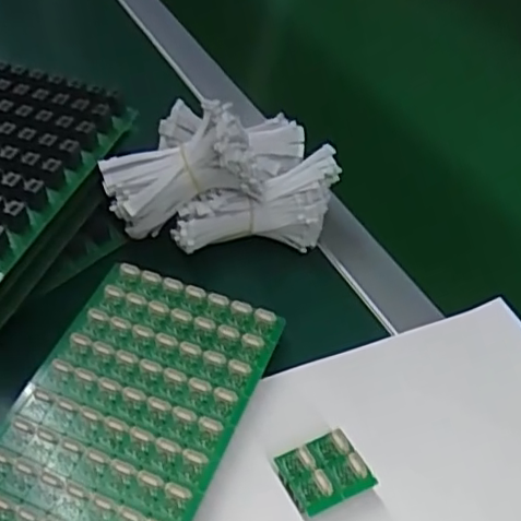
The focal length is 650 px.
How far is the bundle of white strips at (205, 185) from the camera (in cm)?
43.1
